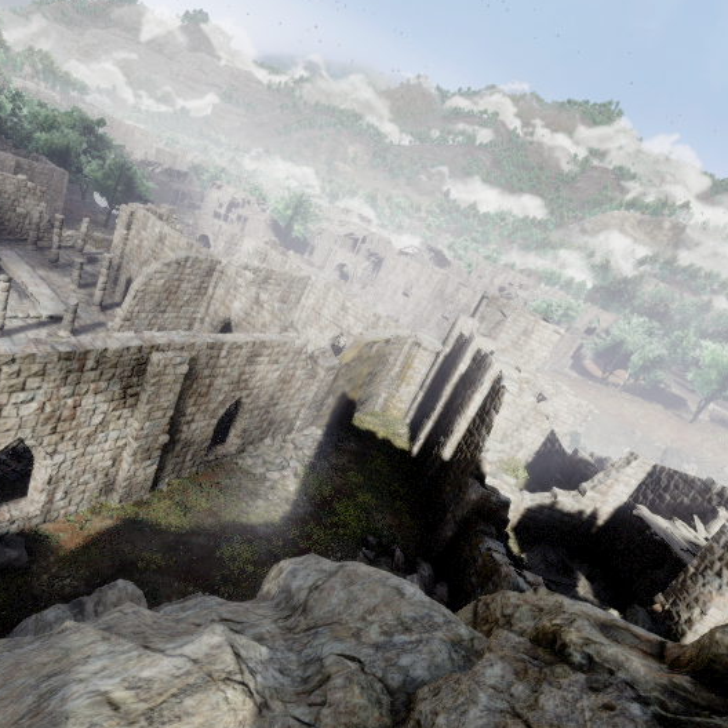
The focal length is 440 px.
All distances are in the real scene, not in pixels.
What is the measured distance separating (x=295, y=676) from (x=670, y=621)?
1434cm

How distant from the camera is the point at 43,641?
163 inches

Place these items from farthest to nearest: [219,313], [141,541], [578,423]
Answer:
1. [578,423]
2. [219,313]
3. [141,541]

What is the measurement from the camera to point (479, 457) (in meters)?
20.0

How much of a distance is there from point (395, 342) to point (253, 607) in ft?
79.2

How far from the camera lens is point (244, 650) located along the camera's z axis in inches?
168

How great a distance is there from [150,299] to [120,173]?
118 ft

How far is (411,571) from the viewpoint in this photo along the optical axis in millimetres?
17134

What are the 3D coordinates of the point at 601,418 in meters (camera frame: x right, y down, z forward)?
(31.90, 7.31, 62.07)

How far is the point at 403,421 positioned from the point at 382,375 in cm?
437

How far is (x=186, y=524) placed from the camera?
15.9 meters

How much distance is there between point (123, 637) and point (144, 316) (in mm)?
22729

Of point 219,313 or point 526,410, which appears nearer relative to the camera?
point 219,313

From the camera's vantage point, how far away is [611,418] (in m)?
62.9

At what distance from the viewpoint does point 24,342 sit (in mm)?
10735

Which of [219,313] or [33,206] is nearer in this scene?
[219,313]

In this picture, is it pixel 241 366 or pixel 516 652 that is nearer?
pixel 516 652

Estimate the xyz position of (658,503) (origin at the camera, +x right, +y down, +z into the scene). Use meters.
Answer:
(13.93, 6.65, 22.13)

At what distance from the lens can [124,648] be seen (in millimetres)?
4052

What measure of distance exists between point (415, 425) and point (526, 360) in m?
11.5

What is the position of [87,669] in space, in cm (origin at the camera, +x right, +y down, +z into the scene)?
(-243, 268, 376)

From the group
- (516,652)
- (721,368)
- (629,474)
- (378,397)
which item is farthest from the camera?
(721,368)

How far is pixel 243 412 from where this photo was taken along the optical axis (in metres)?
19.7
